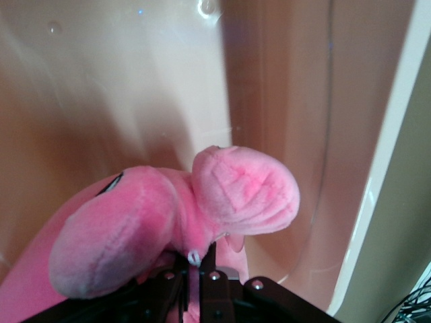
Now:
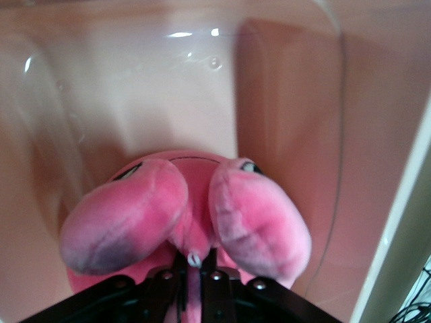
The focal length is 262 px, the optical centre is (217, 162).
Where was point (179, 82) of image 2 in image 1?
[171, 28]
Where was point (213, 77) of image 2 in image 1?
[206, 23]
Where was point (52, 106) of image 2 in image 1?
[45, 49]
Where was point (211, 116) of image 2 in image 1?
[206, 66]
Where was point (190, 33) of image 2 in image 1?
out of view
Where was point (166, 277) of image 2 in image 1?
on the gripper
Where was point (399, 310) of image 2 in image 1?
[411, 291]
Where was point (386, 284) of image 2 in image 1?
[397, 262]
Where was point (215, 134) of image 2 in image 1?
[211, 86]
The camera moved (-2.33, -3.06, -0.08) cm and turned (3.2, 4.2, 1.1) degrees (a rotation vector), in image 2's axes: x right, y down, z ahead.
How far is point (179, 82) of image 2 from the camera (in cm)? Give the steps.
In image 1: (171, 28)
Lens distortion: small
With the camera's turn undone = (171, 28) rotated by (-3.2, -4.2, -1.1) degrees = (150, 45)
Parallax in y = 45 - 82 = -37 px
Pixels from centre = 45 - 162 = -117 px
Depth = (focal length · move down - pixels from centre · move ahead) / parallax = (262 · (-3.06) - (-117) · (-0.08)) / (-37) = (-801.72 - 9.36) / (-37) = -811.08 / (-37) = 21.9 cm
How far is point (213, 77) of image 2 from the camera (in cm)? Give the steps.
In image 1: (206, 23)
Lens distortion: small
With the camera's turn undone = (206, 23) rotated by (-3.2, -4.2, -1.1) degrees = (185, 41)
Parallax in y = 41 - 77 = -36 px
Pixels from centre = 41 - 162 = -121 px
Depth = (focal length · move down - pixels from centre · move ahead) / parallax = (262 · (-3.06) - (-121) · (-0.08)) / (-36) = (-801.72 - 9.68) / (-36) = -811.4 / (-36) = 22.5 cm
